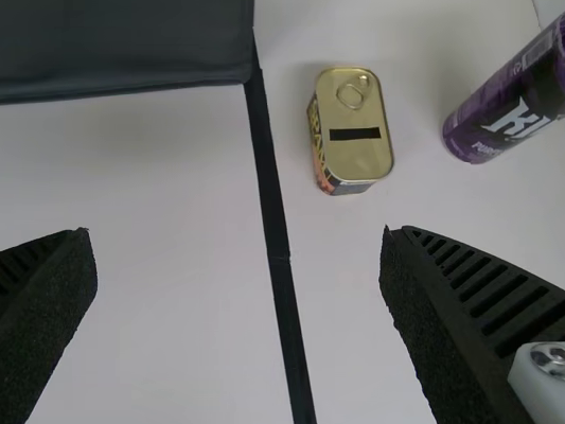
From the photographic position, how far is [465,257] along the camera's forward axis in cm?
9.7

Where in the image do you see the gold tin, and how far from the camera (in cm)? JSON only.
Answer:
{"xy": [353, 134], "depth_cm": 33.7}

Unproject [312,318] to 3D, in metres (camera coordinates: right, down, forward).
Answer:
(0.024, 0.087, 0.343)

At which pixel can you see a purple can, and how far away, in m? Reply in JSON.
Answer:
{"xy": [522, 91], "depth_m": 0.297}

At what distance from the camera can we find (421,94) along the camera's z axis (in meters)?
0.409

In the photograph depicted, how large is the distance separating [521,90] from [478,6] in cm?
20.1

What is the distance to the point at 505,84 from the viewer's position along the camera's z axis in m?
0.310

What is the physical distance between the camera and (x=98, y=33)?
0.300 meters

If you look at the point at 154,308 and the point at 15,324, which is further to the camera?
the point at 154,308

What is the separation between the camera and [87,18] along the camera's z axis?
0.285 meters

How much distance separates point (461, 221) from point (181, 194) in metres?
0.251

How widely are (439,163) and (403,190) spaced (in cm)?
4.6

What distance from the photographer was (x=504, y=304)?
80 millimetres

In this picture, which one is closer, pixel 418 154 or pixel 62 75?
pixel 62 75

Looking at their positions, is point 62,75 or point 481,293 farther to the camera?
point 62,75

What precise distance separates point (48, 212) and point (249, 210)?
0.167m

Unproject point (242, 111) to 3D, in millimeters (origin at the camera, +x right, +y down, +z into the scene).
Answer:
(-37, -91, 379)

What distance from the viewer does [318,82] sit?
34.3 cm

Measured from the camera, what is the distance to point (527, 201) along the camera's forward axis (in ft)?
1.299
